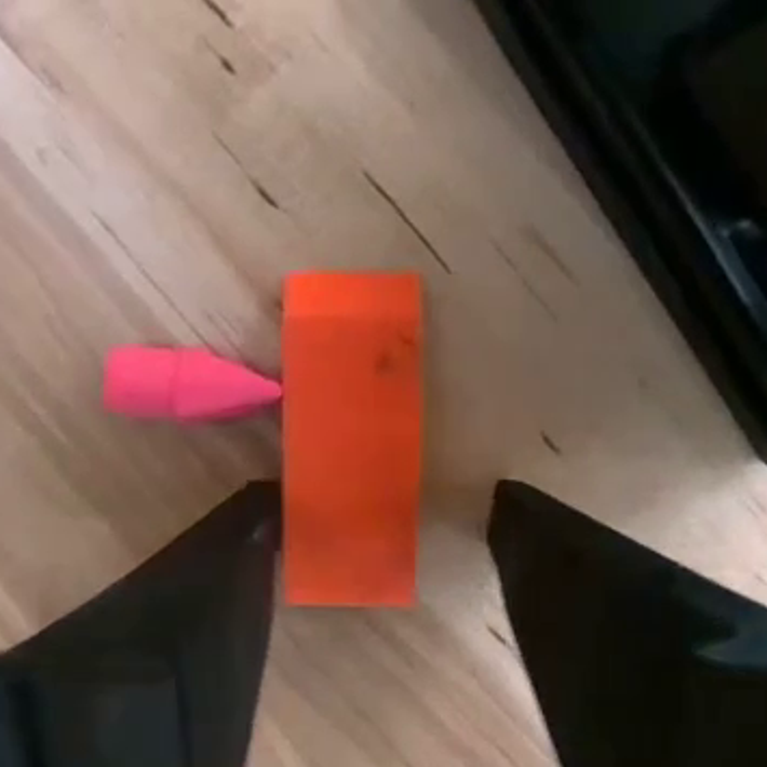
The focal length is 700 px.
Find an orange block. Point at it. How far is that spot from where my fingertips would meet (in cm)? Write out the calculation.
Where the fingertips would meet: at (397, 505), depth: about 10.9 cm
Orange block: at (351, 437), depth: about 10.0 cm
Forward = object depth - fingertip depth = 10.0 - 10.9 = -0.9 cm
Right of the fingertips: about -0.7 cm
Down from the fingertips: about -1.1 cm
Total distance = sqrt(forward^2 + right^2 + down^2) = sqrt((-0.9)^2 + (-0.7)^2 + (-1.1)^2) = 1.6 cm
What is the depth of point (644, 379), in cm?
10.4
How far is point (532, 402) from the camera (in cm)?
10.5
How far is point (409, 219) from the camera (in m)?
0.10
